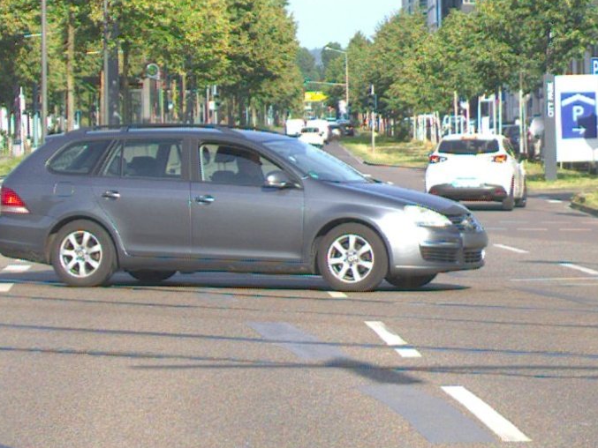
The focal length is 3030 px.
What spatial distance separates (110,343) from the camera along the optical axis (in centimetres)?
2015

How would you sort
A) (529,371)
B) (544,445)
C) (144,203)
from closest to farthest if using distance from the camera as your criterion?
(544,445)
(529,371)
(144,203)

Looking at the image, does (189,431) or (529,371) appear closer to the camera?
(189,431)

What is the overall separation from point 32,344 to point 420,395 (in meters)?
4.84

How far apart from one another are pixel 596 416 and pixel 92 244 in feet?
42.7

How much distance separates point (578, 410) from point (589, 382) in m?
1.86

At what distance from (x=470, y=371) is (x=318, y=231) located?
29.1ft

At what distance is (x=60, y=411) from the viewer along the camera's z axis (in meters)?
15.2

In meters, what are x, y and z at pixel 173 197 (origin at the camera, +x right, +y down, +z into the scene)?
(-1.12, -0.24, 27.06)

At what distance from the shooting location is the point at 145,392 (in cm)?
1635

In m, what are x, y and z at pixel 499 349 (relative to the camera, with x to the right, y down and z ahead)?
(1.28, 0.80, 19.36)

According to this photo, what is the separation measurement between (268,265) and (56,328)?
5.19 m

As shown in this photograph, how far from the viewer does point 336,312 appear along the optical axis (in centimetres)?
2322

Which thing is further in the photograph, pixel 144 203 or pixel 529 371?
pixel 144 203

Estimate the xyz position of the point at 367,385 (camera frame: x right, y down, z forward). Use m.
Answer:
(0.38, 0.89, 16.66)

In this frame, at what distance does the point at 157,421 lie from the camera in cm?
1474

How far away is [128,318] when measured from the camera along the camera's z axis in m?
22.7

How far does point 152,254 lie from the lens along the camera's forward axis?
27.2 meters

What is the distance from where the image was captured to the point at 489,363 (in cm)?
1828

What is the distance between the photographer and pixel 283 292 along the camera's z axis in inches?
1023

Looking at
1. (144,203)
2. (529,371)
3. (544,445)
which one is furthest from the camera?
(144,203)

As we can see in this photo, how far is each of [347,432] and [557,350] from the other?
17.1ft
